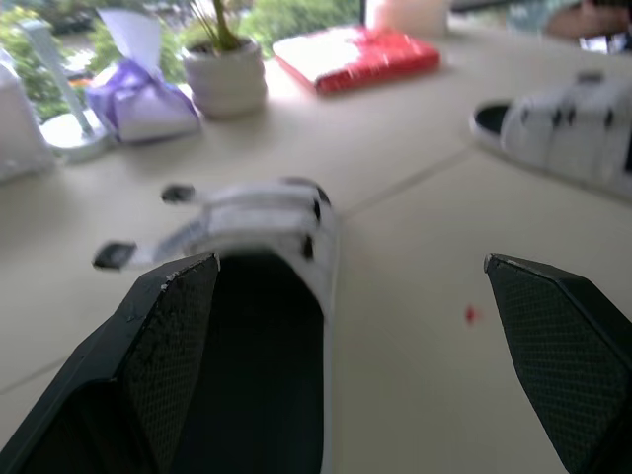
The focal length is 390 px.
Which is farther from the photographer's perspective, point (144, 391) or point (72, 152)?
point (72, 152)

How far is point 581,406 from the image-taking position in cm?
6.5

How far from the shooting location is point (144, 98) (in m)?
0.452

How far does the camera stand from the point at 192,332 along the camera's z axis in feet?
0.260

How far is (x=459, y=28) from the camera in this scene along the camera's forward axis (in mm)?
792

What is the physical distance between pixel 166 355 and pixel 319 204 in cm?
25.1

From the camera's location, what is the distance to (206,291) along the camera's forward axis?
0.091 meters

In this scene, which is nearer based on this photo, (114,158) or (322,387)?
(322,387)

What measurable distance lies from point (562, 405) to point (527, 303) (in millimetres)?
21

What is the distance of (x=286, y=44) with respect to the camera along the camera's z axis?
2.188 ft

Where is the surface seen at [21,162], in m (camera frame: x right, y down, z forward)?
(-0.335, -0.084, 0.434)

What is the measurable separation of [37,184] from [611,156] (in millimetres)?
575

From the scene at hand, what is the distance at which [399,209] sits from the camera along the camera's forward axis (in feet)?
1.144

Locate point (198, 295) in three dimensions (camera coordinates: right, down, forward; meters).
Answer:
(-0.026, 0.013, 0.086)

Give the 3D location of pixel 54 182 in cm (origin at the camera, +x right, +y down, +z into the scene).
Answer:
(-29.6, -6.2, 43.4)

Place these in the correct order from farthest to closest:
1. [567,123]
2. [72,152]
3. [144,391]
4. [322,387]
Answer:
[72,152], [567,123], [322,387], [144,391]

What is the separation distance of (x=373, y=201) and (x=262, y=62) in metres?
0.274

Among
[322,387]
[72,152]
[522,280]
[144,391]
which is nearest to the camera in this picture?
[144,391]

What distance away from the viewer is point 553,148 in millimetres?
347

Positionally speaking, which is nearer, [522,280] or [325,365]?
[522,280]

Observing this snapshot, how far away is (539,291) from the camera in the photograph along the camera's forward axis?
7.8 cm

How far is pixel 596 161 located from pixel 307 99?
359 millimetres
